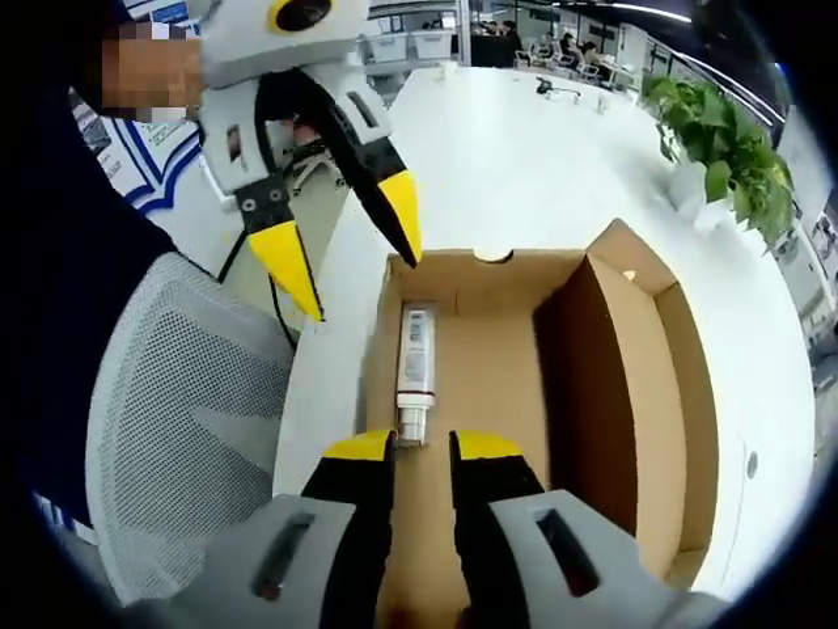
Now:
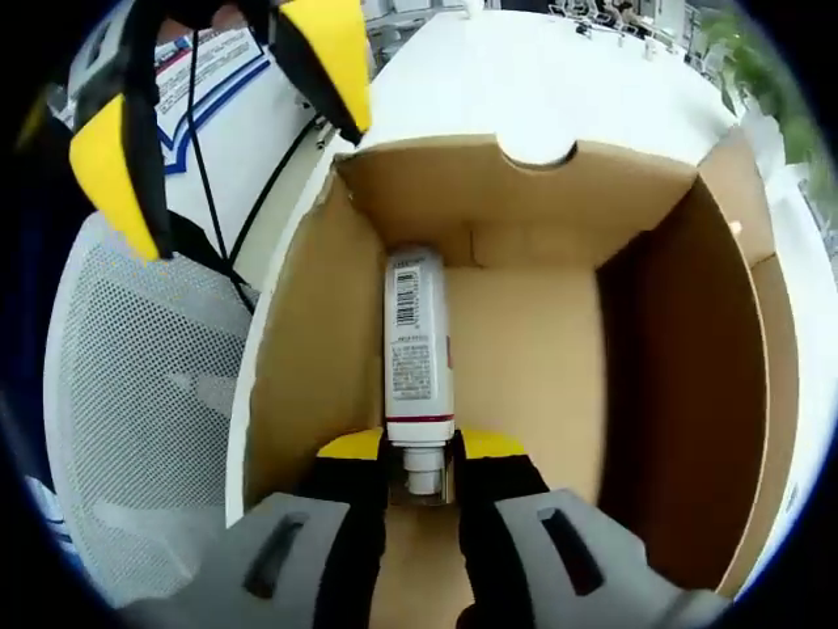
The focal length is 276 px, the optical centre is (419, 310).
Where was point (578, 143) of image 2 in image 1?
[513, 250]
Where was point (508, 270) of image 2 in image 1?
[477, 316]
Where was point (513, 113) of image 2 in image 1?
[481, 195]
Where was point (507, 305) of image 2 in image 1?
[477, 337]
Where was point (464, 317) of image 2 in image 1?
[451, 345]
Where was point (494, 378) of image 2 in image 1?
[471, 380]
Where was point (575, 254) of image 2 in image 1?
[518, 304]
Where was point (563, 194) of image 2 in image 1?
[507, 274]
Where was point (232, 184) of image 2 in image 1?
[215, 224]
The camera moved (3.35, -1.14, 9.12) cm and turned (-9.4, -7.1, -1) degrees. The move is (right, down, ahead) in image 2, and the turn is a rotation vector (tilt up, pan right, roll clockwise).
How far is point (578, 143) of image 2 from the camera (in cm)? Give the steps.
Same point in image 1: (513, 250)
Lens distortion: too large to triangulate
Estimated depth ≈ 7.1 cm
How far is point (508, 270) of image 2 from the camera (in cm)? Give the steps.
Same point in image 1: (477, 316)
Lens distortion: small
With the camera's turn undone = (477, 316) rotated by (9.4, 7.1, 1) degrees = (515, 271)
Disparity in x = 515 − 508 = 7 px, too small to triangulate
Estimated depth ≈ 15.2 cm
